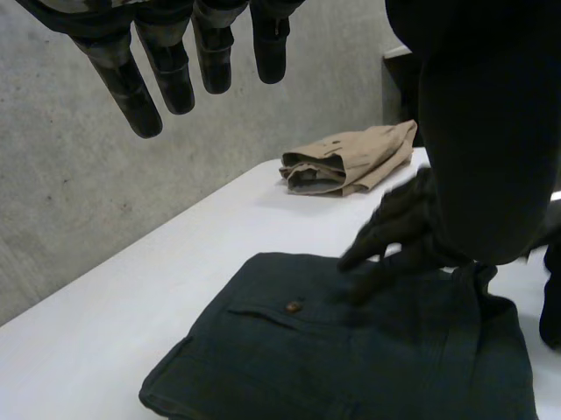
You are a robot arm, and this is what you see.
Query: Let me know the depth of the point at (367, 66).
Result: Its depth is about 1.513 meters.
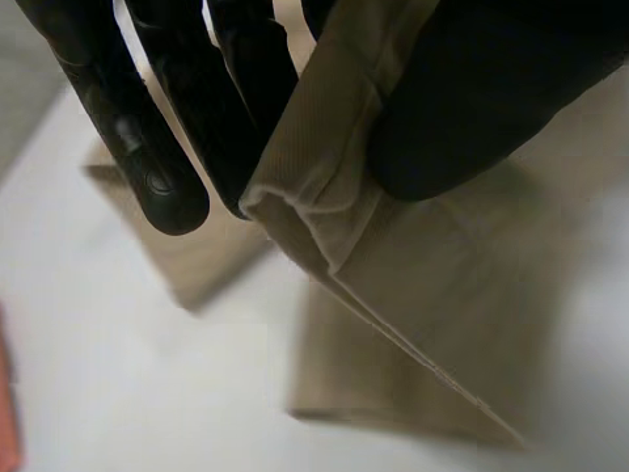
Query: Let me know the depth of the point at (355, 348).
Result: Its depth is about 0.255 meters.
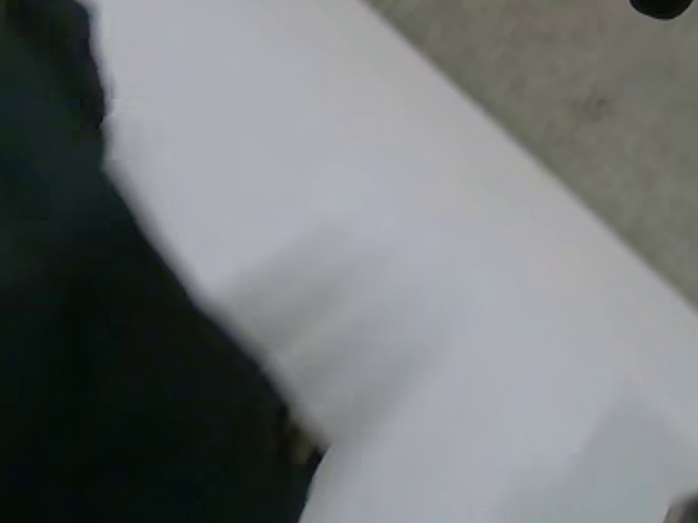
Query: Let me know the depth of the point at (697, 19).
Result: Its depth is about 0.565 meters.
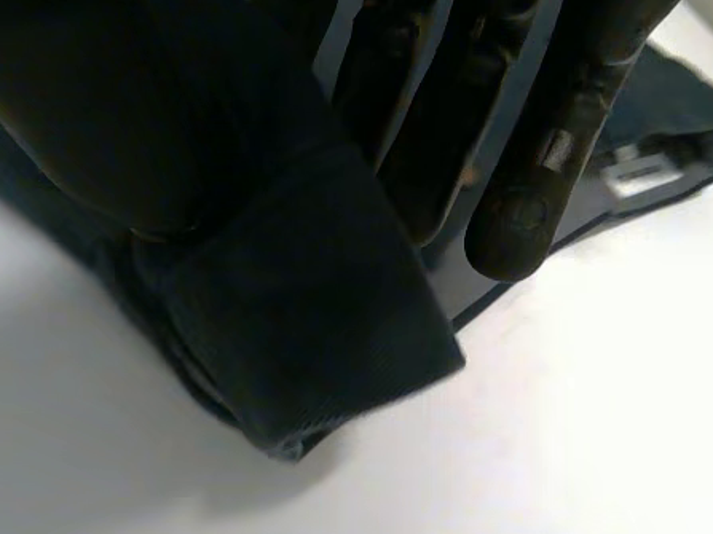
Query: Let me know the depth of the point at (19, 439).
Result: Its depth is about 0.110 meters.
